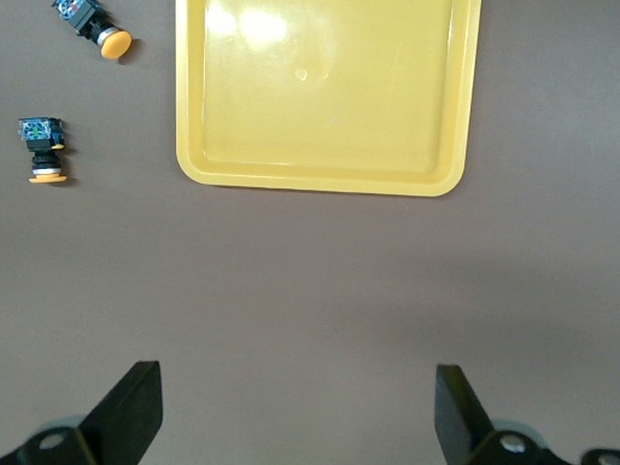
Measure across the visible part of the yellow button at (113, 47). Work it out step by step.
True size ≈ 3.9 cm
Opposite edges: (104, 57), (127, 33)
Size in pixels = sqrt((127 - 104)^2 + (57 - 33)^2) = 33 px
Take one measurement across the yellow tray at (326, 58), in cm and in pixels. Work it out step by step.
True size ≈ 33.5 cm
Opposite edges: (177, 60), (471, 76)
Size in pixels = sqrt((471 - 177)^2 + (76 - 60)^2) = 294 px
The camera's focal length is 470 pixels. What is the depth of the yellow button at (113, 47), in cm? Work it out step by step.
Depth = focal length * true size / size in pixels = 470 * 3.9 / 33 = 55.5 cm
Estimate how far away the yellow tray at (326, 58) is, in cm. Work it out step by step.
Depth = focal length * true size / size in pixels = 470 * 33.5 / 294 = 53.6 cm
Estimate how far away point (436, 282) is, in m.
0.594
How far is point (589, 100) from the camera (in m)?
0.554
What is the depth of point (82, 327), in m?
0.609
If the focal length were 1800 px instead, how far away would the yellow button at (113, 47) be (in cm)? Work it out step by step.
Depth = focal length * true size / size in pixels = 1800 * 3.9 / 33 = 212.7 cm
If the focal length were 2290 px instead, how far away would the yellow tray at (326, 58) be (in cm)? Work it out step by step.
Depth = focal length * true size / size in pixels = 2290 * 33.5 / 294 = 260.9 cm
